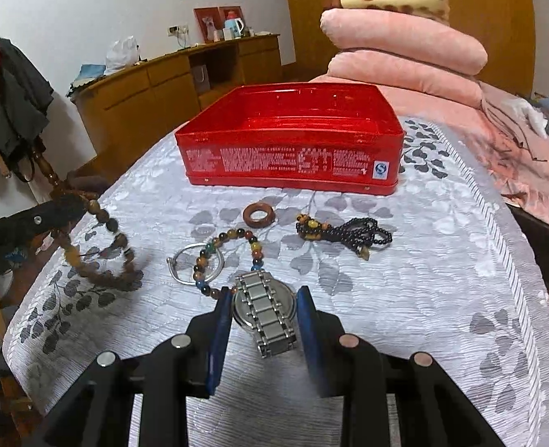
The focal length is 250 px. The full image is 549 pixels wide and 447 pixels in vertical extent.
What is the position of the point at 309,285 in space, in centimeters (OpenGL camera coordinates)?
(2.6, -4.5, -17.9)

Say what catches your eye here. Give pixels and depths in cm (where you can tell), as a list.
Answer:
- brown ring (259,215)
- black bead strand (346,231)
- colored bead bracelet (223,260)
- silver ring (193,266)
- open red tin (293,145): 23.2 cm
- steel watch (266,313): 10.4 cm

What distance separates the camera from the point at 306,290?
11.3cm

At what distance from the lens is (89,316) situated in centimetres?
16.8

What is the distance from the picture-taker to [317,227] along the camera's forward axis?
202 millimetres

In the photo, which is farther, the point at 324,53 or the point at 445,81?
the point at 324,53

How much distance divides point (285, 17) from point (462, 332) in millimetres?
4263

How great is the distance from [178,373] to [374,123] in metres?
0.436

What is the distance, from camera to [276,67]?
2444 mm

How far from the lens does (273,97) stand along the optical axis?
0.410 m

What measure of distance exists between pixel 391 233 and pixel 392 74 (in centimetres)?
83.4

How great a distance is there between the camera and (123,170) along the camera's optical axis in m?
1.446

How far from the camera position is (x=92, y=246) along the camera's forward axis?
0.236m

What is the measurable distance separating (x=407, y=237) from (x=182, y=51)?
1.931m

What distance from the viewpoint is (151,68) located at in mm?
1295

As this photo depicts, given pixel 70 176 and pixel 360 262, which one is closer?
pixel 360 262

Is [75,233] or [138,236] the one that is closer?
[138,236]

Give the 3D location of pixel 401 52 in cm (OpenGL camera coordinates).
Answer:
(46.4, 61.9, -66.8)
